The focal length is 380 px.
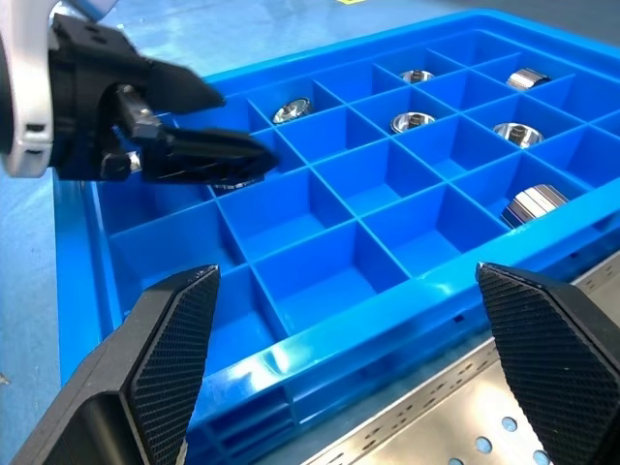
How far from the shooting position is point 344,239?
188mm

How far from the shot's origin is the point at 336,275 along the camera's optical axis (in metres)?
0.20

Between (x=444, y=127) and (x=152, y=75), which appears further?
(x=444, y=127)

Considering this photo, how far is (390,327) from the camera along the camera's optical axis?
12.3 centimetres

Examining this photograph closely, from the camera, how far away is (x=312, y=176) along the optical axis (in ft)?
0.70

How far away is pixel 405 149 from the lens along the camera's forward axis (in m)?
0.22

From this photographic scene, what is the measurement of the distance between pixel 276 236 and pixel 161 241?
2.49 inches

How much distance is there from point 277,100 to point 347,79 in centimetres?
5.9

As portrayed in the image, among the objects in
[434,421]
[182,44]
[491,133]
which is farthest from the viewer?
[182,44]

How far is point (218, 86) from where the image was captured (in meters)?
0.26

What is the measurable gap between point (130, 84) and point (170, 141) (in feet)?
0.09

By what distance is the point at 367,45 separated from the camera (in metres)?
0.29

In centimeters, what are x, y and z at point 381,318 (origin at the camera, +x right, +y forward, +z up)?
(2.5, 12.5, -2.8)

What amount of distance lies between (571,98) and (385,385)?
0.792 ft

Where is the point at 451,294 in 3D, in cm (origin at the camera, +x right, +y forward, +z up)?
(5.0, 12.9, -2.1)

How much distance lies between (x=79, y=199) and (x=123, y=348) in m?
0.14

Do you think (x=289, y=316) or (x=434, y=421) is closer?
(x=434, y=421)

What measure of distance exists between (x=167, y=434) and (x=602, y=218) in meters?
0.17

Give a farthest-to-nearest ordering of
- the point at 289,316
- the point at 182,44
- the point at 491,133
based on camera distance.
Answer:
the point at 182,44 → the point at 491,133 → the point at 289,316

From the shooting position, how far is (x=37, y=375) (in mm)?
180

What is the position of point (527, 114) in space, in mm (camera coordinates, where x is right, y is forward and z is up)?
(149, 253, 79)

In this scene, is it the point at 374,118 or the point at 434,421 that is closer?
the point at 434,421

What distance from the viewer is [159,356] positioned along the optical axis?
6.7 centimetres
